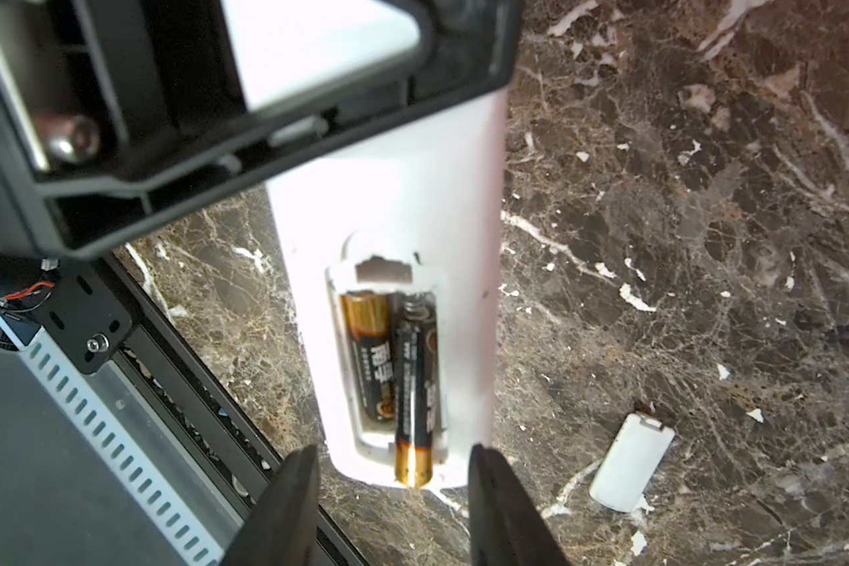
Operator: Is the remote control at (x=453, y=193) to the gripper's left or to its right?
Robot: Right
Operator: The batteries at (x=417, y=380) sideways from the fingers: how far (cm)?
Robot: 0.8 cm to the right
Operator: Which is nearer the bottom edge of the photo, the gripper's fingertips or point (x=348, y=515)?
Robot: Point (x=348, y=515)
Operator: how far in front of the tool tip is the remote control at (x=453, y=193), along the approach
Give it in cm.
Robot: 1.5 cm
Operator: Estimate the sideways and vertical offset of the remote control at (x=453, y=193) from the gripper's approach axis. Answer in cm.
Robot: 1.3 cm to the right, then 5.4 cm up
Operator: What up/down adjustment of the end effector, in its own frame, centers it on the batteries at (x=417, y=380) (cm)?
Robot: 1.0 cm up
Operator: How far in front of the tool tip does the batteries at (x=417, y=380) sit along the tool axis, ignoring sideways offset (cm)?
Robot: 1.5 cm
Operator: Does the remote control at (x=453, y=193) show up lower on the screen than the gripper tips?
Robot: No
